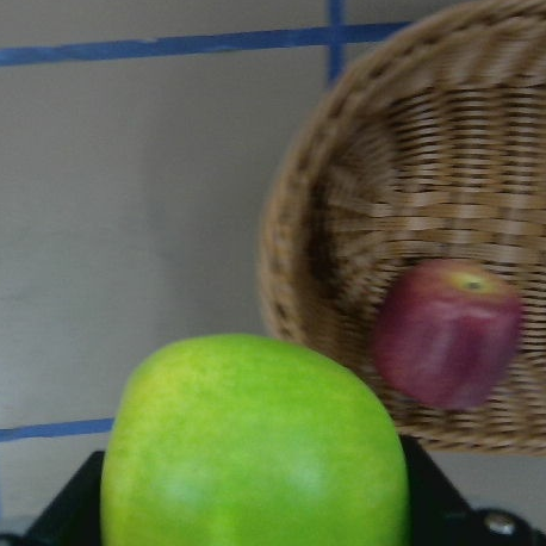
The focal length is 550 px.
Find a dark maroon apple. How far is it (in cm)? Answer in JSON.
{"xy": [448, 322], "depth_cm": 28.4}
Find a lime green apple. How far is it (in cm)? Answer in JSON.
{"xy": [247, 441], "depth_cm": 12.1}
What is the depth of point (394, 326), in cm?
30.3
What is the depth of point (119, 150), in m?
0.329
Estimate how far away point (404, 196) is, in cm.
34.0
